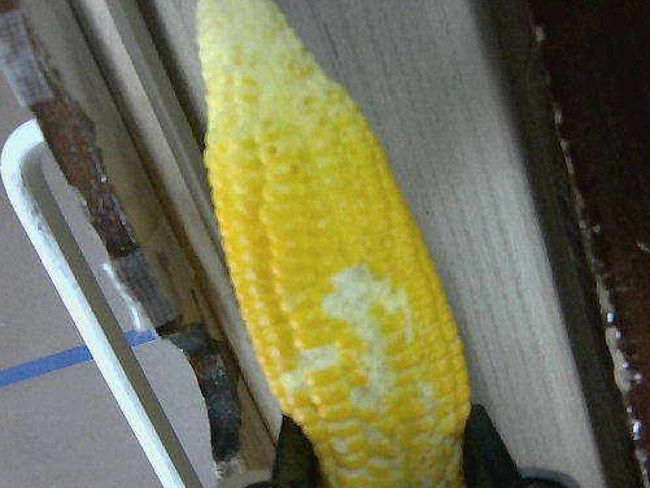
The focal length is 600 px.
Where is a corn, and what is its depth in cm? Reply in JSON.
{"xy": [347, 310], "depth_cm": 13.5}
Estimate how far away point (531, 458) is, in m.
0.26
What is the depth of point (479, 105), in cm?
21.6
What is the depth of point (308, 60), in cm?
14.1
